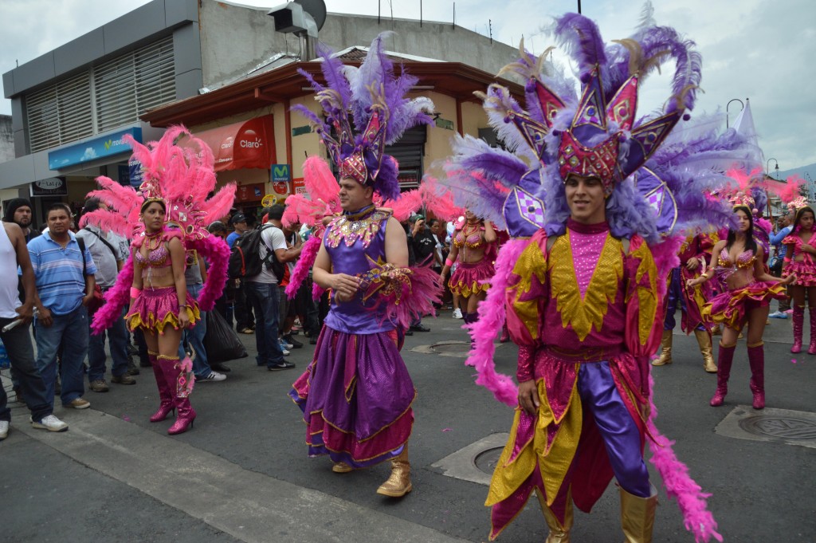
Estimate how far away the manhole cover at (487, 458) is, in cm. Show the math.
Opposite edges: (501, 446), (488, 474)
True size ≈ 22.2 cm
Size in pixels = √((501 - 488)² + (474 - 446)²) = 31 px
Focal length ≈ 620 px
Depth = focal length × true size / size in pixels = 620 × 22.2 / 31 = 444.0 cm
